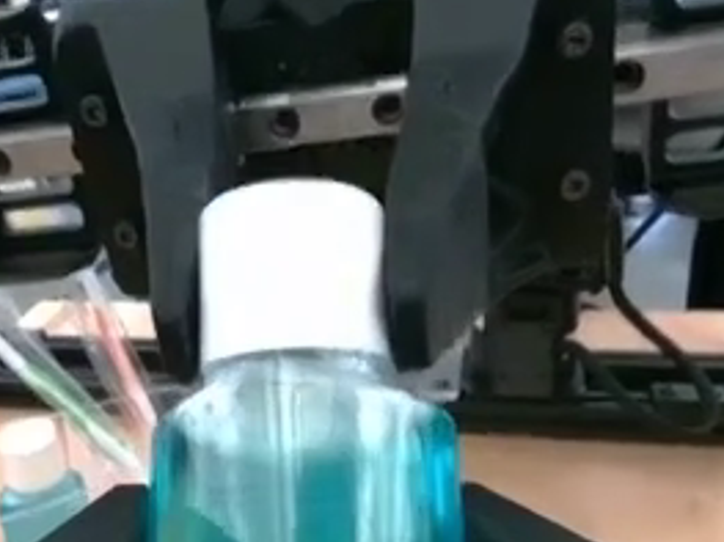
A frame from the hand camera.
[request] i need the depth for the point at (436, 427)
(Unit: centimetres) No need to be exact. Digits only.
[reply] 10
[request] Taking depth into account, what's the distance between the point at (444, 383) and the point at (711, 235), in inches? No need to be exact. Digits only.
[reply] 38
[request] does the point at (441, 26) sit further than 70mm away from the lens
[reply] yes
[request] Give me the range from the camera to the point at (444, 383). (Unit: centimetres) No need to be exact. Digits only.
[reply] 51
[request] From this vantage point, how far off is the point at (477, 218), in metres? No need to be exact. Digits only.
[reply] 0.13
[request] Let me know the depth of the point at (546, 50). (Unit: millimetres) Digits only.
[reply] 154
